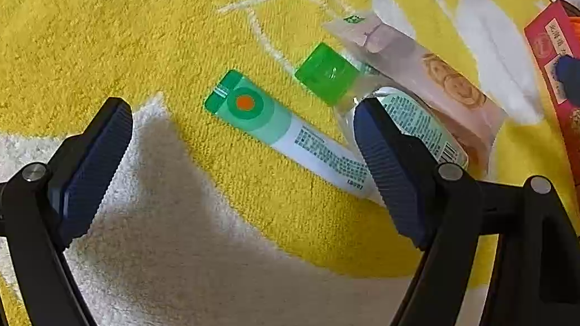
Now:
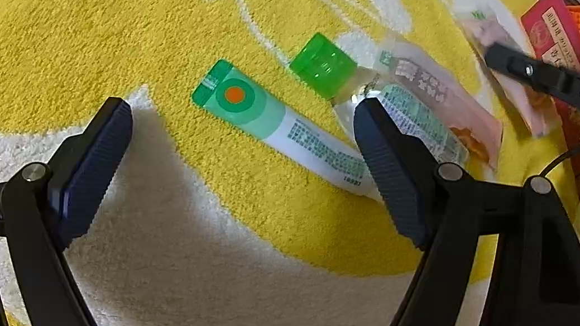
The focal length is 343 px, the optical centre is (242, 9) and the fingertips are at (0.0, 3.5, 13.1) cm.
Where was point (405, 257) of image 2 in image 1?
[406, 259]
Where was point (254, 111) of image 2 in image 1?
[263, 118]
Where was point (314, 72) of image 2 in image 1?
[318, 80]
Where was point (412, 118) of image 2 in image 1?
[413, 122]
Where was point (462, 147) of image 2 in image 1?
[463, 152]
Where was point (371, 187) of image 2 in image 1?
[372, 189]
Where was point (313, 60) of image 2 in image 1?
[317, 68]
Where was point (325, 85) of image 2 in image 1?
[329, 94]
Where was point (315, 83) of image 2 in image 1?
[320, 92]
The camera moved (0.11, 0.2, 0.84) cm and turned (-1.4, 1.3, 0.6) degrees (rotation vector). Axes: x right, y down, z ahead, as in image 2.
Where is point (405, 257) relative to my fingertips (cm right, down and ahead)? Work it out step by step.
In image 1: (406, 259)
Lens distortion: too large to triangulate
Depth ≈ 11.3 cm
Right of the camera ≈ 7.4 cm
Down from the camera ≈ 11.4 cm
From the fingertips = (right, down, depth) − fingertips = (7.4, 11.4, 11.3) − (0.0, 3.5, 13.1) = (7.4, 7.9, -1.8) cm
If I closed now, would that point be between the fingertips? no
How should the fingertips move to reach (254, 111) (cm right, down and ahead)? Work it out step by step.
In image 1: (263, 118)
Lens distortion: small
With the camera's turn undone = (263, 118) rotated by (1.4, -1.3, -0.6) degrees = (256, 109)
Parallax in x = 256 − 254 = 2 px, too small to triangulate
Depth ≈ 13.2 cm
Right of the camera ≈ 0.5 cm
Down from the camera ≈ 4.1 cm
From the fingertips = (right, down, depth) − fingertips = (0.5, 4.1, 13.2) − (0.0, 3.5, 13.1) = (0.5, 0.6, 0.1) cm
If I closed now, would that point be between the fingertips? yes
